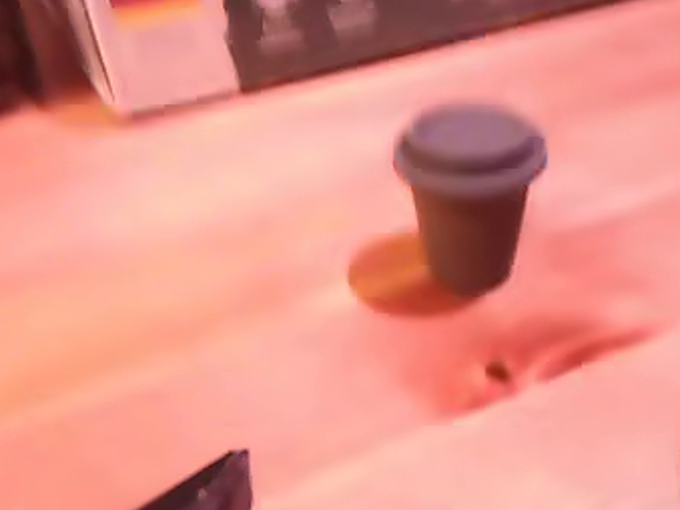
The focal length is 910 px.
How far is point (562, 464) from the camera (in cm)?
18.2
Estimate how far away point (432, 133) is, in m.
0.205
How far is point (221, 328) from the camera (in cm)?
21.6
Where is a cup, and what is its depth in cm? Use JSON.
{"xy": [468, 163], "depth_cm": 19.6}
